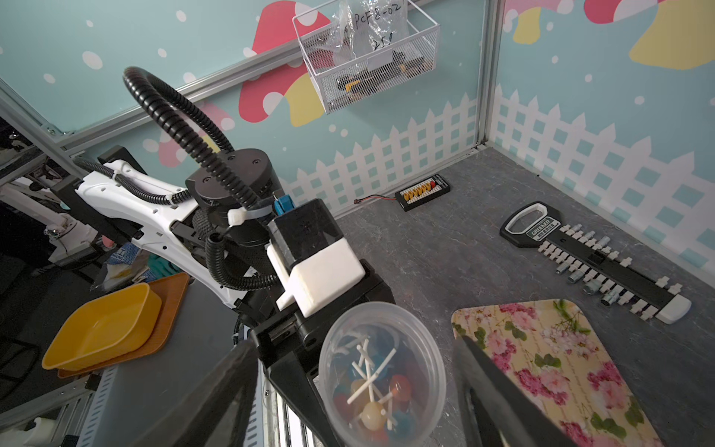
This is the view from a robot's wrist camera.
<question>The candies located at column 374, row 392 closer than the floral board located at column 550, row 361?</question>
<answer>yes</answer>
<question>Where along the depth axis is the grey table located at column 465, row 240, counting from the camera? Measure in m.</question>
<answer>0.604 metres</answer>
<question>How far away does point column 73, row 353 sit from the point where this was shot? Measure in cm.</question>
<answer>64.9 centimetres</answer>
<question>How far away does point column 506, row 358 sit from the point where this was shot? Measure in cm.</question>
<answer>42.7 centimetres</answer>
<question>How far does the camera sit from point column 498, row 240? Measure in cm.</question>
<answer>58.1 centimetres</answer>
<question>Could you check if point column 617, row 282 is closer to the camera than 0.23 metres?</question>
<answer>no</answer>
